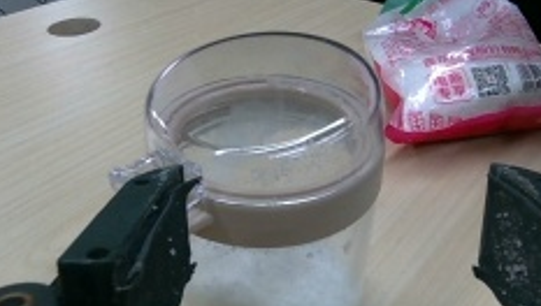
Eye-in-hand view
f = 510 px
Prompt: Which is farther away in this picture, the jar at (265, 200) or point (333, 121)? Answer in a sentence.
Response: As for the jar at (265, 200) and point (333, 121), the farther away is point (333, 121).

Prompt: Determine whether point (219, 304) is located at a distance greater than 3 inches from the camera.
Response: Yes

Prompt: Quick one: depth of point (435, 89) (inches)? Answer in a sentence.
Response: Point (435, 89) appears at a camera distance of 12.2 inches.

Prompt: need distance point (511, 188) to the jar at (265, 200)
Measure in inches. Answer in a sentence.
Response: Between point (511, 188) and the jar at (265, 200), the distance is 2.8 inches.

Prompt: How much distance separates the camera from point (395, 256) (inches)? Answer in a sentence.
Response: Point (395, 256) is at a depth of 9.8 inches.

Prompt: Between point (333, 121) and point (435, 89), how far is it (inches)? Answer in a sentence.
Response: The actual distance between point (435, 89) and point (333, 121) is close to 6.1 inches.

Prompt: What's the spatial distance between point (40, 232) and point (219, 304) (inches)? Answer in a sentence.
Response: Measured in 3D, the distance from point (40, 232) to point (219, 304) is 5.4 inches.

